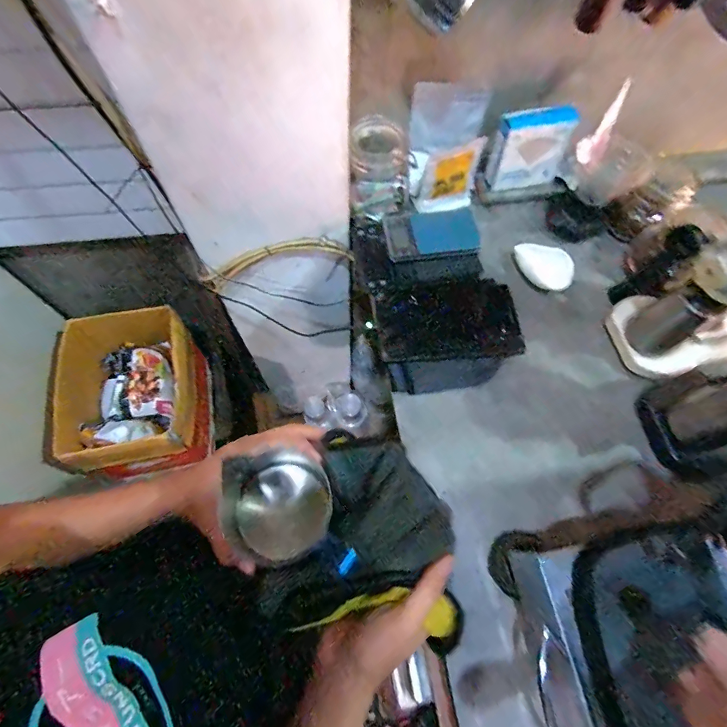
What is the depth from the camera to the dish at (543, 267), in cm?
63.1
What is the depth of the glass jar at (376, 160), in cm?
64.6
